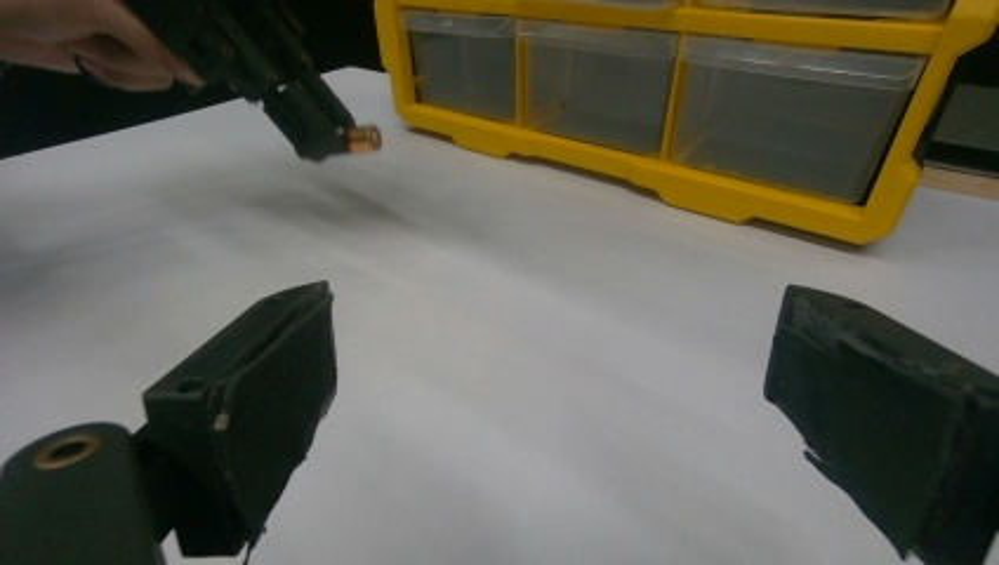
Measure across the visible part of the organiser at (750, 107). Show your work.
Actual size ≈ 37.0 cm
Opposite edges: (408, 122), (924, 122)
Size in the image = 924 - 408 = 516 px
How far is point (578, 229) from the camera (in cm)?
33.0
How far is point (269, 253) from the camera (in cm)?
32.4
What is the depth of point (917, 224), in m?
0.318
